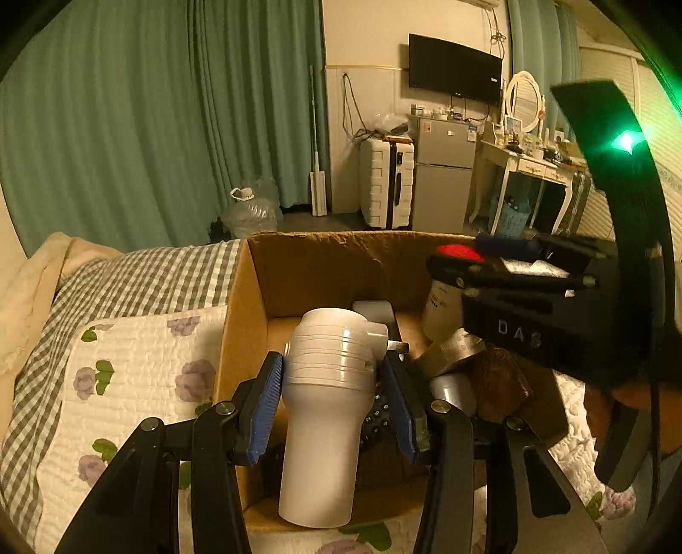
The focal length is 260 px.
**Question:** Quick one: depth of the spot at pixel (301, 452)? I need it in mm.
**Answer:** 86 mm

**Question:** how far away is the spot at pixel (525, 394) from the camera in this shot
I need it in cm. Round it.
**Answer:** 15 cm

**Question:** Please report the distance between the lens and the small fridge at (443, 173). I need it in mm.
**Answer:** 1410 mm

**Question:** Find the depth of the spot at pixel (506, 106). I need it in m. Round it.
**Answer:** 1.23 m

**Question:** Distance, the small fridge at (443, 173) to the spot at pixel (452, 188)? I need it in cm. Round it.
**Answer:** 12 cm

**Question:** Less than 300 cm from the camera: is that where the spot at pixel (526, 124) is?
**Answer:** yes

